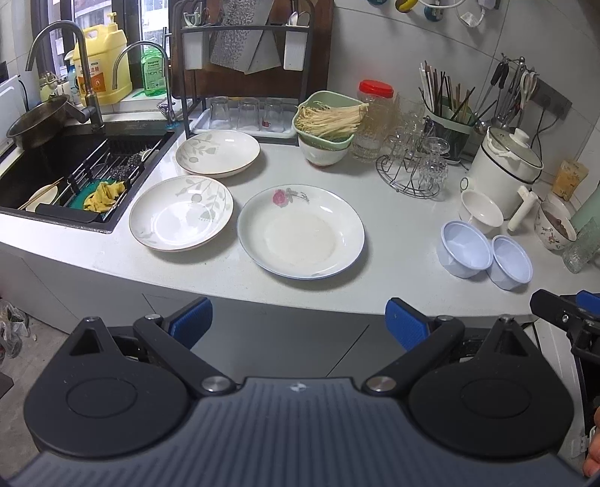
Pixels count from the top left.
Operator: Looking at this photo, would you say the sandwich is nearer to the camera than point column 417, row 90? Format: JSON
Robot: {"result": null}
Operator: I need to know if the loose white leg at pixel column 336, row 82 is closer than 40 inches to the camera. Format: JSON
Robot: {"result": null}
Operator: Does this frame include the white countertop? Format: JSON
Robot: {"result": true}
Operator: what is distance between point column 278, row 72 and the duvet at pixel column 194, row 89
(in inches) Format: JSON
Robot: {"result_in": null}
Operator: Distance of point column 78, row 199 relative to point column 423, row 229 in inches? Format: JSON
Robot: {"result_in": 32.7}
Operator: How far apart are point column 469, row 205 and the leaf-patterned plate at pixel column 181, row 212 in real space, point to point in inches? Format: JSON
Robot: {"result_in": 24.2}
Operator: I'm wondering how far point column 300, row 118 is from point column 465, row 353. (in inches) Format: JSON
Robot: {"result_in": 22.0}
